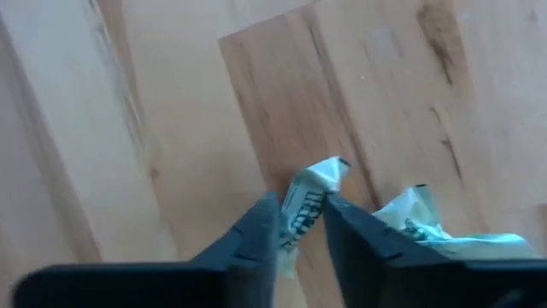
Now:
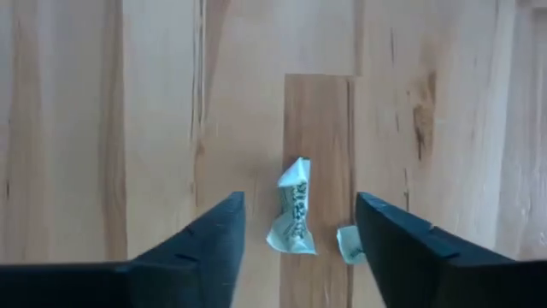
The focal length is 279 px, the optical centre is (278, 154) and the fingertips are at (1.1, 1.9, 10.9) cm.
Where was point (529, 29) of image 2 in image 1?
out of view
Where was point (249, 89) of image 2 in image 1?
[182, 76]
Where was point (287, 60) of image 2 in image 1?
[214, 21]
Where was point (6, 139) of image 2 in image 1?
out of view
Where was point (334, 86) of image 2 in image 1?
[287, 28]
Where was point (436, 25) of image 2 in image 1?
out of view
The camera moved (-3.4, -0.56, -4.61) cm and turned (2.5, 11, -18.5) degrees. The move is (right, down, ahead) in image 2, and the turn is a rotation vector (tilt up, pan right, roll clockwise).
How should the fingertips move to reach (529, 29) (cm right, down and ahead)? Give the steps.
Same point in image 1: out of view, so can't triangulate
Depth by eye ≈ 15.9 cm
Right of the camera = (x − centre x) × depth / focal length = (529 − 278) × 15.9 / 279 = 14.3 cm
Down from the camera = (y − centre y) × depth / focal length = (29 − 154) × 15.9 / 279 = -7.1 cm
From the fingertips = (right, down, depth) − fingertips = (14.3, -7.1, 15.9) − (1.1, 1.9, 10.9) = (13.2, -9.0, 5.0) cm
Would closing now pinch that exact spot? no
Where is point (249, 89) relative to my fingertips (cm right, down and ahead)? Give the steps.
Same point in image 1: (182, 76)
Lens distortion: small
With the camera's turn undone = (182, 76) rotated by (-2.5, -11, 18.5) degrees = (151, 46)
Shift in x = 151 − 249 = -98 px
Pixels from centre = 151 − 278 = -127 px
Depth = (focal length × move right − pixels from centre × move ahead) / shift = (279 × (-3.4) − (-127) × (-4.61)) / (-98) = (-948.6 − 585.47) / (-98) = -1534.07 / (-98) = 15.7 cm
Right of the camera = (x − centre x) × depth / focal length = (249 − 278) × 15.7 / 279 = -1.6 cm
Down from the camera = (y − centre y) × depth / focal length = (89 − 154) × 15.7 / 279 = -3.7 cm
From the fingertips = (right, down, depth) − fingertips = (-1.6, -3.7, 15.7) − (1.1, 1.9, 10.9) = (-2.7, -5.6, 4.8) cm
Would closing now pinch that exact spot? no
